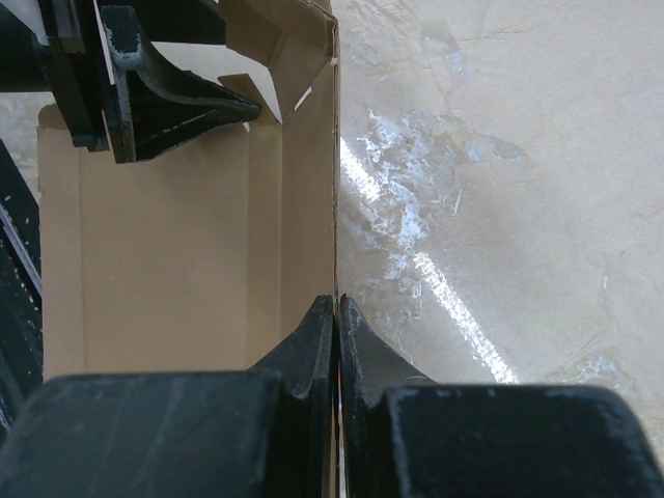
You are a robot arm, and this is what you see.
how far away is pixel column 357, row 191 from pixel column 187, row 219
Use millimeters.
Close to 125 millimeters.

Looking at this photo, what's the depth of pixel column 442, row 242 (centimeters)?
29.6 centimeters.

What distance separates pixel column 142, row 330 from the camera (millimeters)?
Around 292 millimeters.

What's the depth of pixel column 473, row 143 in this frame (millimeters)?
It's about 302 millimeters away.

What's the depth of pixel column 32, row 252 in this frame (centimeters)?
Roughly 33.8 centimeters from the viewpoint.

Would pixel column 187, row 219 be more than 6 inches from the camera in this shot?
Yes

